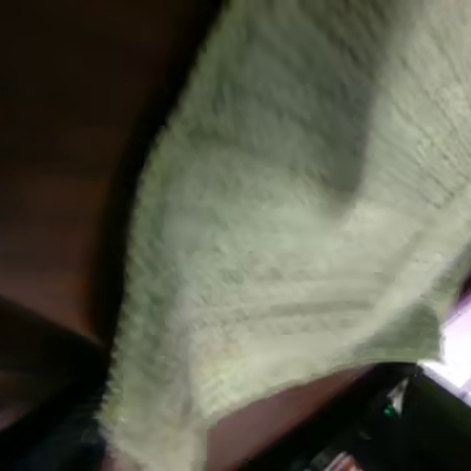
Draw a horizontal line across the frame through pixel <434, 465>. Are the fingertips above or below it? above
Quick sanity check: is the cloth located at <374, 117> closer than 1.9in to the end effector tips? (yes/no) no
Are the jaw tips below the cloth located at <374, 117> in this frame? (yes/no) yes
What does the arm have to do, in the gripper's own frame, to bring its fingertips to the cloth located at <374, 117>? 1.1in to the right, 2.1in up and 1.1in forward
